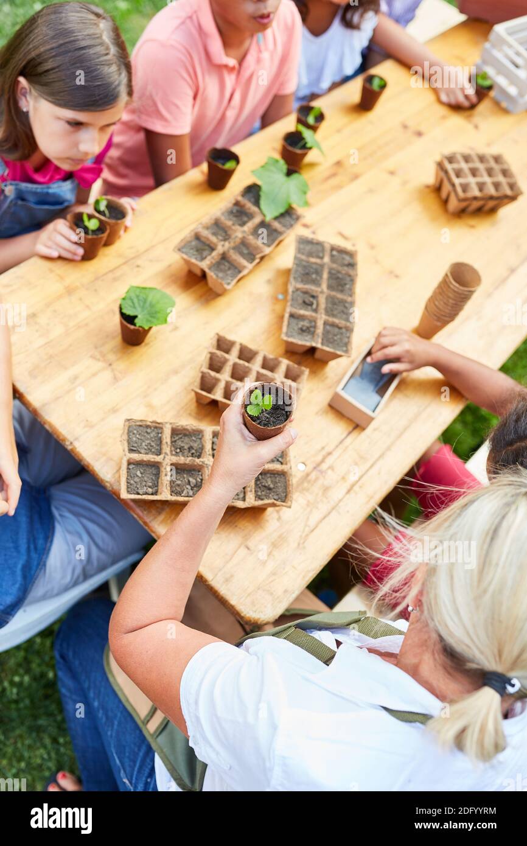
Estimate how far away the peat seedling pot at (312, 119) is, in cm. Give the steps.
Edge pixels: (296, 117), (324, 117)
Real size ≈ 10.9 cm
Size in the image = 324 - 296 = 28 px
Focal length ≈ 610 px
Distance from the camera = focal length × real size / size in the image = 610 × 10.9 / 28 = 237.5 cm
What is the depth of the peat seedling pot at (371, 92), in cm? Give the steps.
Edge pixels: (379, 75), (360, 109)
Real size ≈ 15.7 cm
Size in the image = √((379 - 360)² + (109 - 75)²) = 39 px
Distance from the camera = focal length × real size / size in the image = 610 × 15.7 / 39 = 245.6 cm
